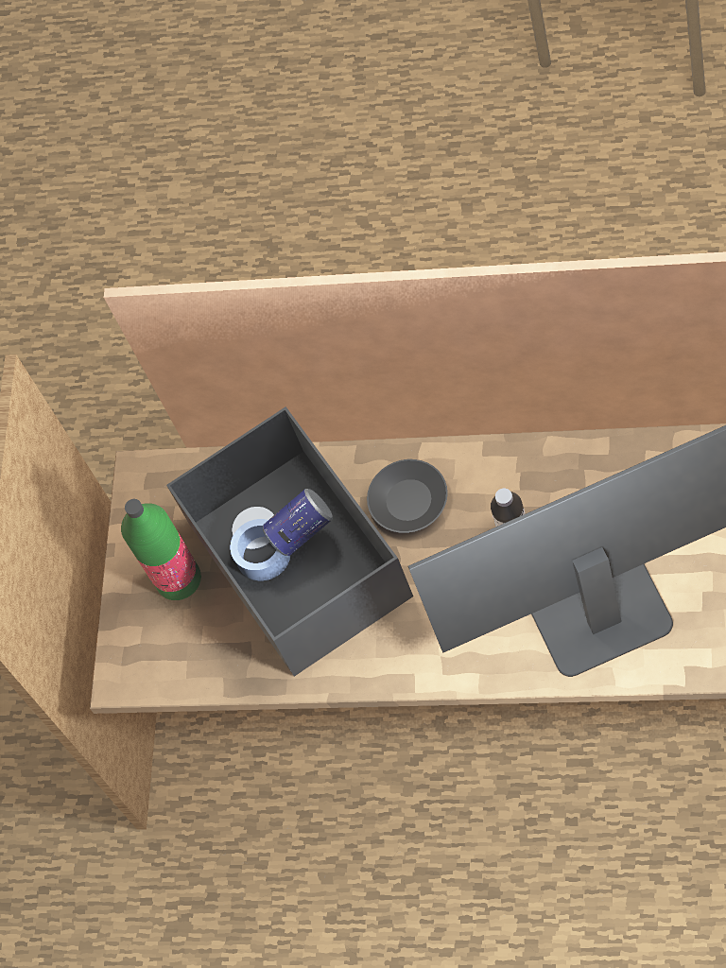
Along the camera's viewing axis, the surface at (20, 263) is 5.46 meters out.
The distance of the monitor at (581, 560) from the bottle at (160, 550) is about 0.76 meters.
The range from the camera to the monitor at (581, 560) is 3.79 meters.
